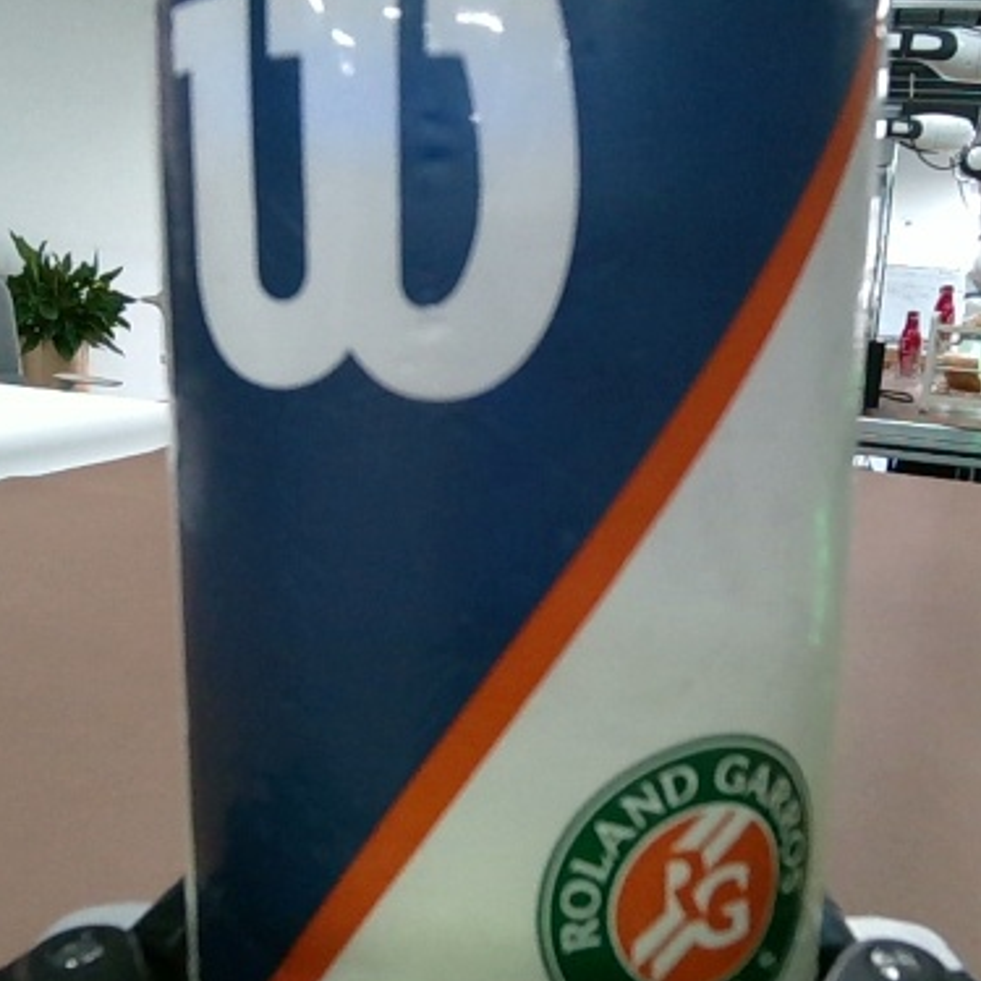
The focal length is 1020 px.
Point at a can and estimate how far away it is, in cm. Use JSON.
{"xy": [521, 487], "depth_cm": 7.3}
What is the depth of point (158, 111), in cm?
8.2
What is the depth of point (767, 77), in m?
0.073
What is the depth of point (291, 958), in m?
0.084
